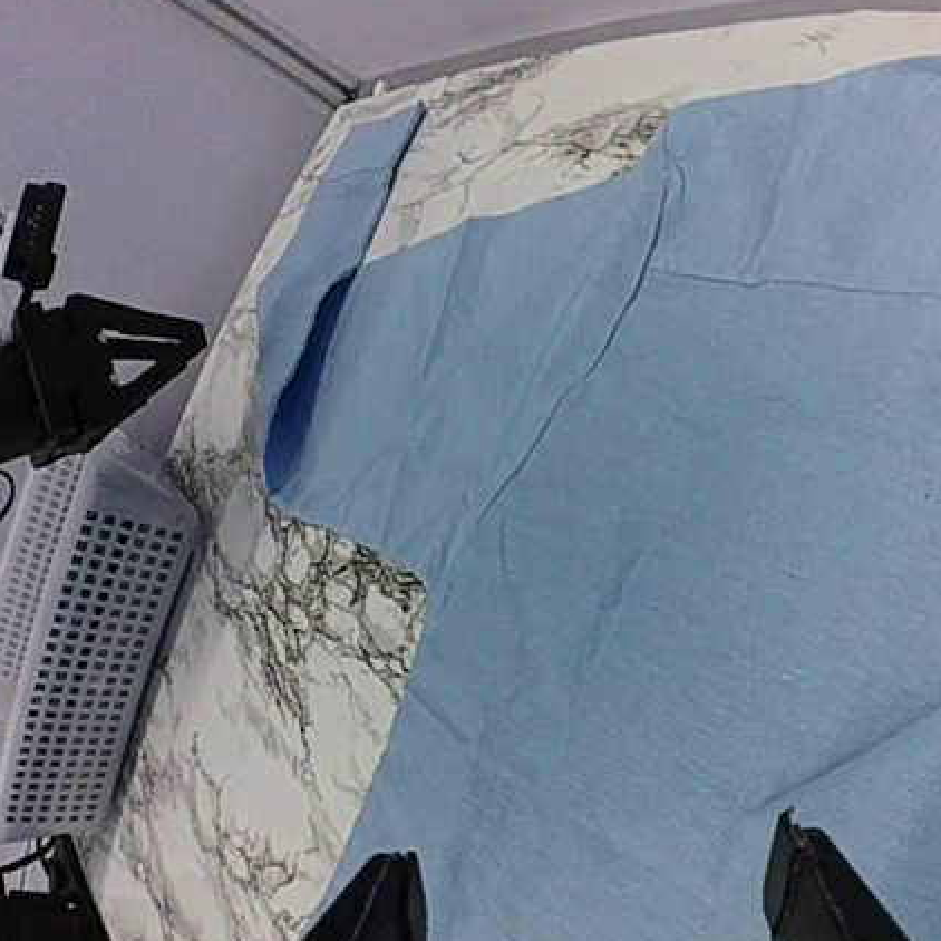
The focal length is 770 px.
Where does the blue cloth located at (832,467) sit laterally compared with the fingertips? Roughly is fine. 8 cm to the right.
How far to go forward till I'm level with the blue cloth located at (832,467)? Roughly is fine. Approximately 15 cm.
